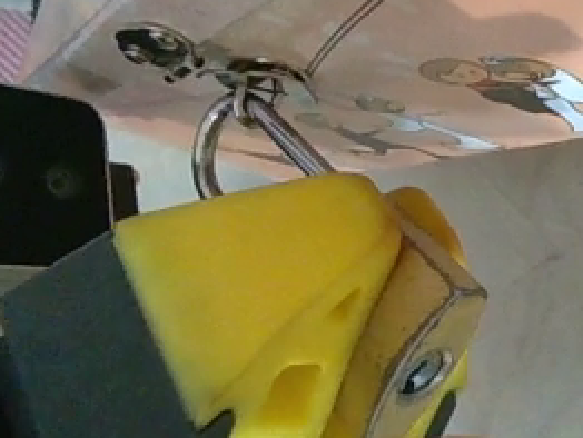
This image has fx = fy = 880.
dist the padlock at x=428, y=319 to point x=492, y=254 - 15 centimetres
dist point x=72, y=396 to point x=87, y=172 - 8 centimetres
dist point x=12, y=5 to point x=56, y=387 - 86 centimetres
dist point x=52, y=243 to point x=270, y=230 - 8 centimetres
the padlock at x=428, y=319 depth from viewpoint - 12 centimetres
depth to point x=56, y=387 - 14 centimetres
